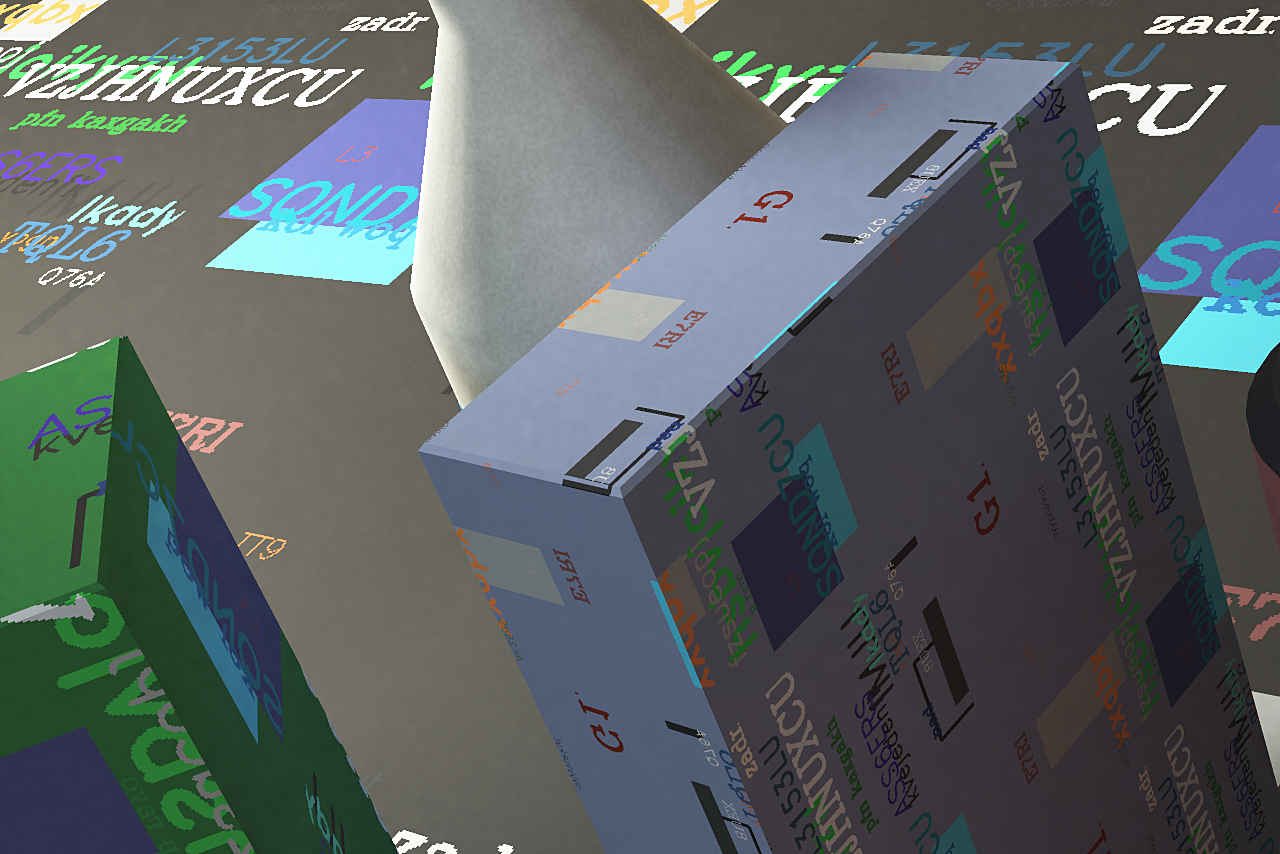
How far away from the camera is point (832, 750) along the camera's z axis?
1.028 ft

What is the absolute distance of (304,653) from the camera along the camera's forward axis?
1.925ft

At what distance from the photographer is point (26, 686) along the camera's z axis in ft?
0.994

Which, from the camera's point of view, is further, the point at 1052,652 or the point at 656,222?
the point at 656,222

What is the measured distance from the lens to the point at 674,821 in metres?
0.320

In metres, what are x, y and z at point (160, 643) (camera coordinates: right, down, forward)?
(-0.060, 0.027, 0.313)

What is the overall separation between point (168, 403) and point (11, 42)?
0.390 metres

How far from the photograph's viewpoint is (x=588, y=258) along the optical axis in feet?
1.213

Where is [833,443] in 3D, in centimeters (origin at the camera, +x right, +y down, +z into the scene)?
(2.4, 0.2, 30.5)

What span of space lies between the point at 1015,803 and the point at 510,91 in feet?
0.415

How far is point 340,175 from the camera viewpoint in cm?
81.6

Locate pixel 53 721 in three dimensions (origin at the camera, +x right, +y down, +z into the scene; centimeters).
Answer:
(-7.2, 3.6, 30.6)

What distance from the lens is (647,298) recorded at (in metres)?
0.315

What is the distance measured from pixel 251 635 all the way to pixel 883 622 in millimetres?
99

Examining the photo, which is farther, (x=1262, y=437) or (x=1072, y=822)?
(x=1072, y=822)

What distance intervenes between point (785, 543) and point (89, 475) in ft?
0.300

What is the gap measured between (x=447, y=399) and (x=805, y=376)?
0.373 meters

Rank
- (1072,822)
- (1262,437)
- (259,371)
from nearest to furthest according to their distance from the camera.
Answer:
1. (1262,437)
2. (1072,822)
3. (259,371)

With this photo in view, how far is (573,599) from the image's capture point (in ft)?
0.989

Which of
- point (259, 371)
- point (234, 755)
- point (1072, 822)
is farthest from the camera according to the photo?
point (259, 371)

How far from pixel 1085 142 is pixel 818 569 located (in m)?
0.072

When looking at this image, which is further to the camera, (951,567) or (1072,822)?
(1072,822)

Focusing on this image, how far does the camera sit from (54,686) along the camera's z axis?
0.304 m
